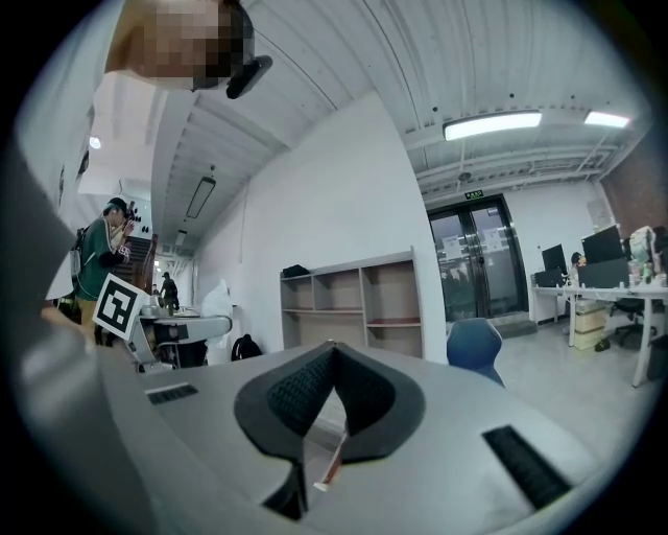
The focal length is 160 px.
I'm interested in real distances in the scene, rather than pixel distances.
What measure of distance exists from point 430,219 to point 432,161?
1.497 metres

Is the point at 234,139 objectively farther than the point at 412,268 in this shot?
Yes

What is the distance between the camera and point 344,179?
1.036m

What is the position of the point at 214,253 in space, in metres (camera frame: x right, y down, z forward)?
(-2.353, -0.178, 2.593)

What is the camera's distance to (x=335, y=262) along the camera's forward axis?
1002 millimetres

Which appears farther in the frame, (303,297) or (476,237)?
(476,237)

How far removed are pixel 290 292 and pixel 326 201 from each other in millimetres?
717

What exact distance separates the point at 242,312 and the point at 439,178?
3.380 m

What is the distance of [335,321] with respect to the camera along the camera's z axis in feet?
3.120

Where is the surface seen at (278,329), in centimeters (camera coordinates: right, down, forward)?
(-50.4, 58.1, 125.6)

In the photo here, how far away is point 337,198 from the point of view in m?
1.052

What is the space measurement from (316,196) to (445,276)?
10.055 feet

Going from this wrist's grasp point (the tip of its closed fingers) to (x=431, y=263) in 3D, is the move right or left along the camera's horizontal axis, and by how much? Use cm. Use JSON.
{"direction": "right", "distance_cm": 46.9}

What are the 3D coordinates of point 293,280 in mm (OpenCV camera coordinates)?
(-319, 135, 1152)

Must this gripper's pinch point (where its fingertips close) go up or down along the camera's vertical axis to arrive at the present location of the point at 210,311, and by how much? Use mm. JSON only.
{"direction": "down", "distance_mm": 24}

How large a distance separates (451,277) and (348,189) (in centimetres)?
301.6

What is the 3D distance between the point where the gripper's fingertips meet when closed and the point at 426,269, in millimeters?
748

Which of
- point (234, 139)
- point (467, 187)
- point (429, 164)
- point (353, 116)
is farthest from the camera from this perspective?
point (467, 187)

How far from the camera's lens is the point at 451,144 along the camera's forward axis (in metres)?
1.566

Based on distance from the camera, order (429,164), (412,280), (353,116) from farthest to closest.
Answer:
(429,164) → (353,116) → (412,280)

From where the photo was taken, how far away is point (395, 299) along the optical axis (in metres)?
0.773

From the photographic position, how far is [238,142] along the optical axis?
4.785ft

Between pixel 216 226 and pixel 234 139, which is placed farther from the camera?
pixel 216 226

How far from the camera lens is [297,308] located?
108.0 cm

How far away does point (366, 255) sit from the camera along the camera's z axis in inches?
34.92

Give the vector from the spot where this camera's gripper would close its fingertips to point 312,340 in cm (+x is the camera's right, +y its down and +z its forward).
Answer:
(-16.0, 49.2, 92.7)

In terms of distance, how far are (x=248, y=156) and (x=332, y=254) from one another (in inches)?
75.09
